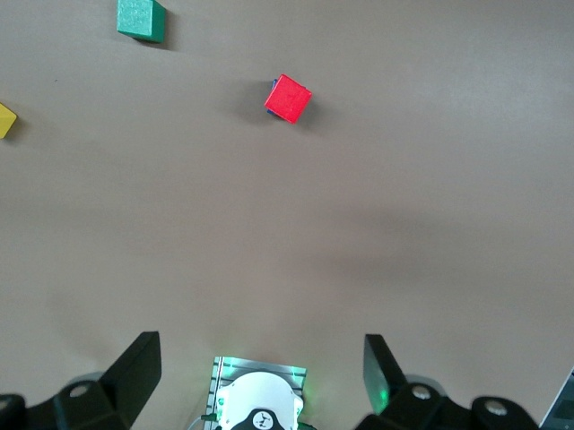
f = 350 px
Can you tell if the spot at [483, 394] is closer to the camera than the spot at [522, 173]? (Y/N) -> N.
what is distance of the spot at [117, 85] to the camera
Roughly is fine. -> Roughly 55 cm.
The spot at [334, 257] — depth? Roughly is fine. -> Roughly 66 cm.
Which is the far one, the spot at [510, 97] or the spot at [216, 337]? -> The spot at [216, 337].
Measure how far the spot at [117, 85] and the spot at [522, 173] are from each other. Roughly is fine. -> Roughly 71 cm.
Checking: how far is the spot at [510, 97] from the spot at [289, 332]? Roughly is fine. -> Roughly 59 cm.
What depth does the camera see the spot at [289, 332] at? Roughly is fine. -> Roughly 71 cm.
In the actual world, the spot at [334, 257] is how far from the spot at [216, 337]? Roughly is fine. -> Roughly 29 cm.
